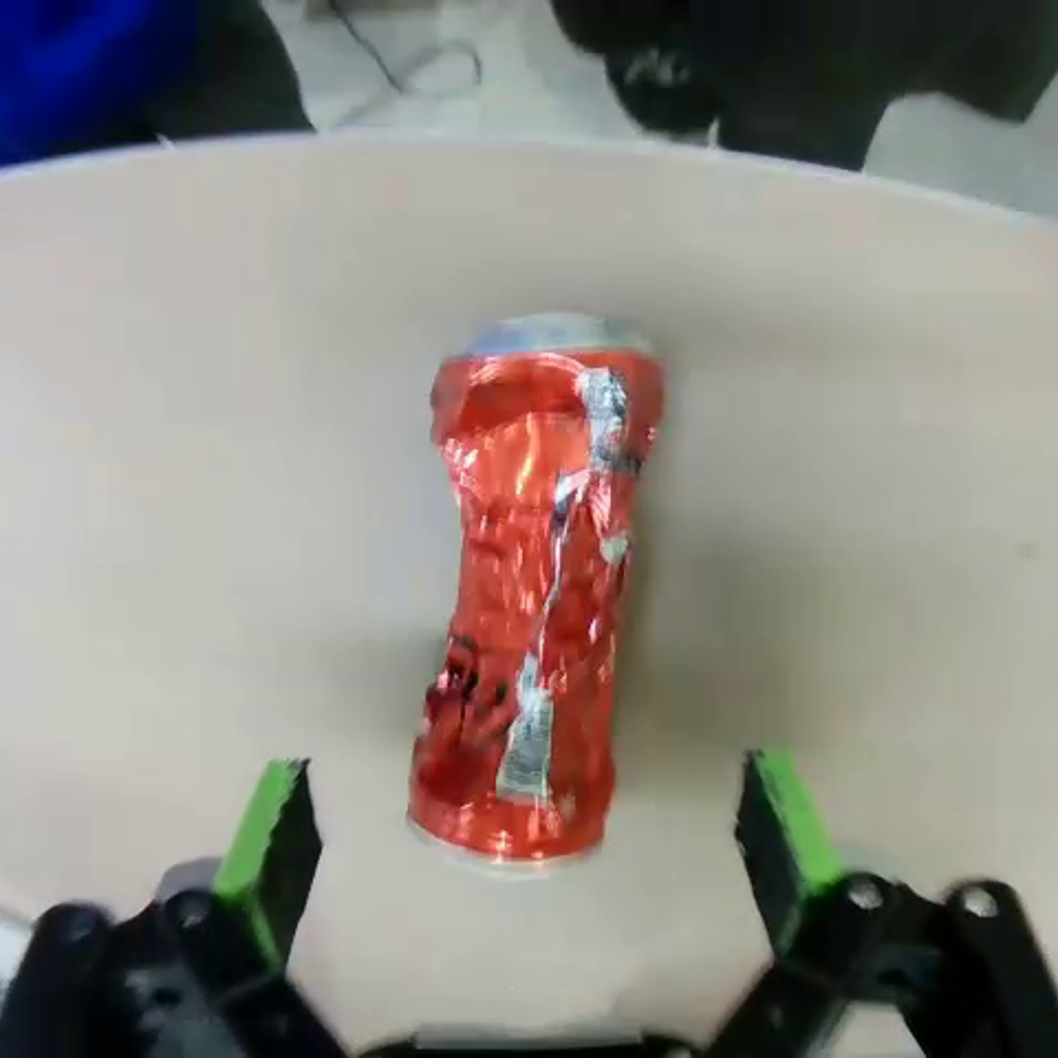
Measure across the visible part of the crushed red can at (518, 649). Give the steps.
Physical size ≈ 12.1 cm
Edges: (493, 860), (556, 331)
Size in the image = sqrt((556 - 493)^2 + (860 - 331)^2) = 533 px
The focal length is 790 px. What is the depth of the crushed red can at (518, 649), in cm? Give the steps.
Depth = focal length * physical size / size in the image = 790 * 12.1 / 533 = 17.9 cm
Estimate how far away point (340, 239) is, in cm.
22.0
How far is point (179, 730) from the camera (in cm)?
24.4
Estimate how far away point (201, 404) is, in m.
0.232
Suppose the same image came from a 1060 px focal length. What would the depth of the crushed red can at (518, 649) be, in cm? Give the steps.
Depth = focal length * physical size / size in the image = 1060 * 12.1 / 533 = 24.1 cm
